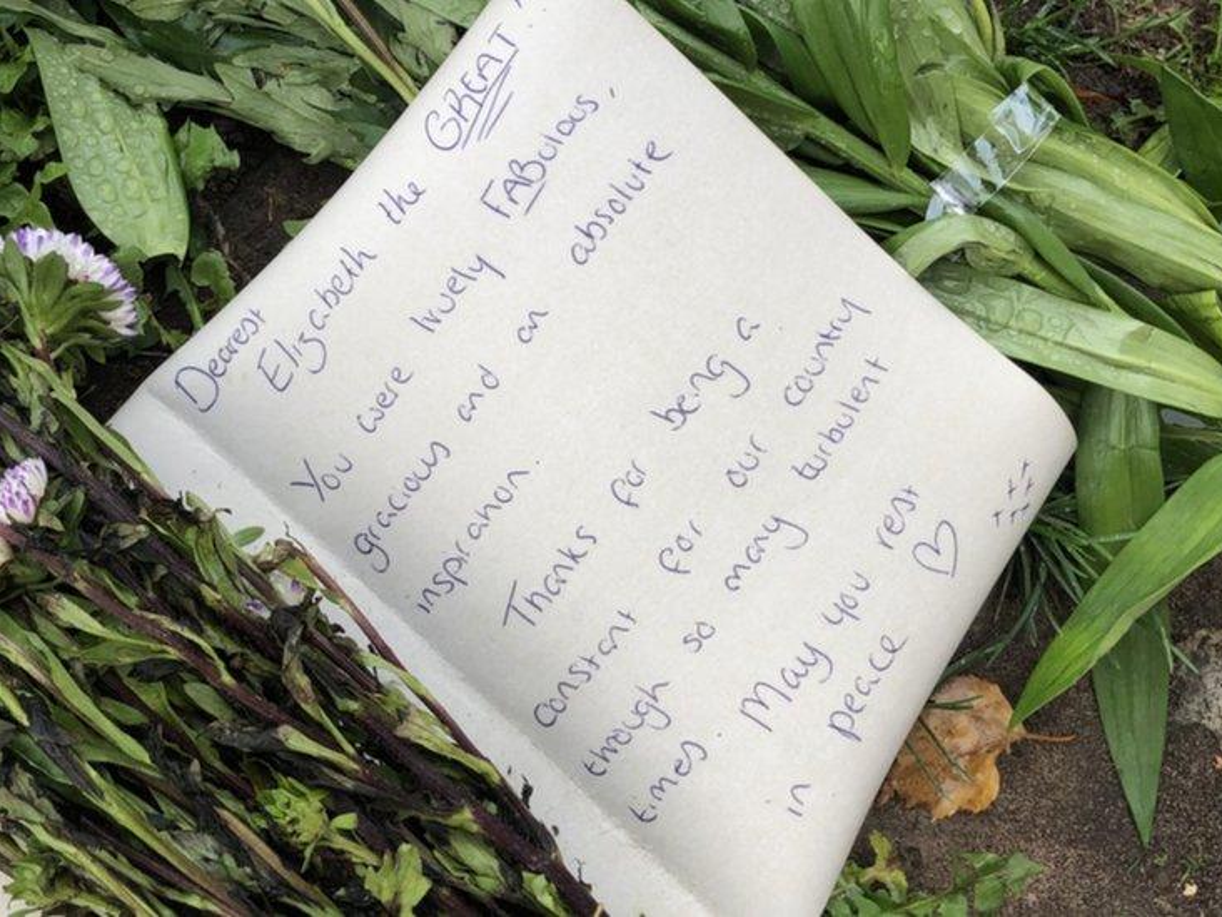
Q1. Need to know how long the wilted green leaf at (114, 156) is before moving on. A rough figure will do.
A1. approximately 0.07 metres

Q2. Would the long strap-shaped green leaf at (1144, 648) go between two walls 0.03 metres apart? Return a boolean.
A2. true

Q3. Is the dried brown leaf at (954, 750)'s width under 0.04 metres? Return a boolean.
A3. true

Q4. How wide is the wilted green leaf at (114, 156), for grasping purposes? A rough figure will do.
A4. approximately 0.03 metres

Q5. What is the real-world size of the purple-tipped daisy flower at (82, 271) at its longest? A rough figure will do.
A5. approximately 0.03 metres

